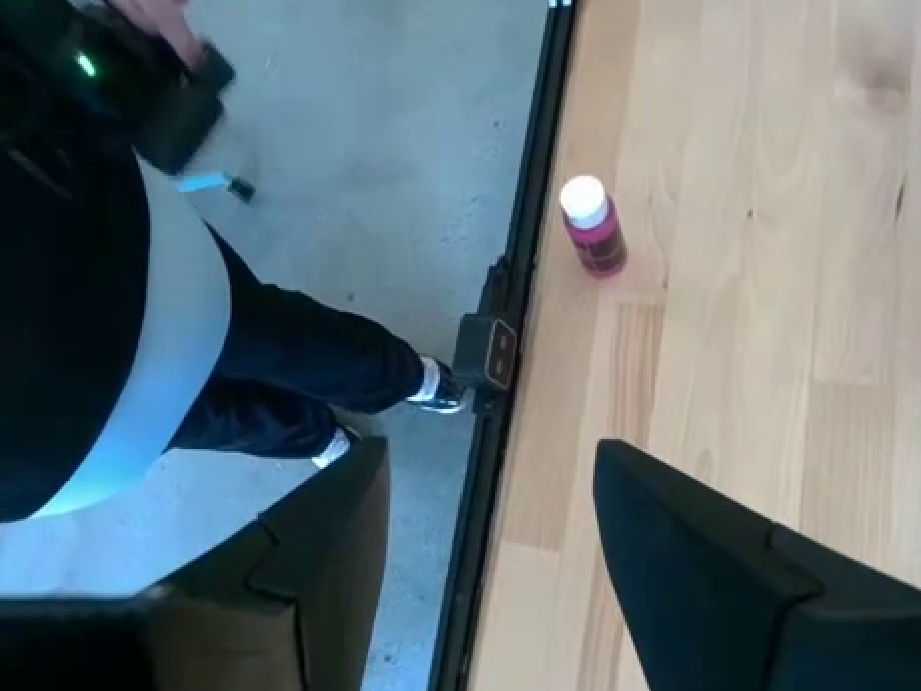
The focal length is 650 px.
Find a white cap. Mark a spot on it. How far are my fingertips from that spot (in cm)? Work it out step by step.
Where the fingertips would meet: at (500, 467), depth ≈ 10.9 cm
White cap: at (585, 203), depth ≈ 39.6 cm
Ahead = object depth − fingertip depth = 39.6 − 10.9 = 28.7 cm
Right of the fingertips ≈ 8.0 cm
Down from the fingertips ≈ -11.2 cm
Distance = √(ahead² + right² + down²) = √(28.7² + 8.0² + (-11.2)²) = 31.8 cm
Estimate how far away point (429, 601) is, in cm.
132.0
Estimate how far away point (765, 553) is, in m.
0.067
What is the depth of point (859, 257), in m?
0.420
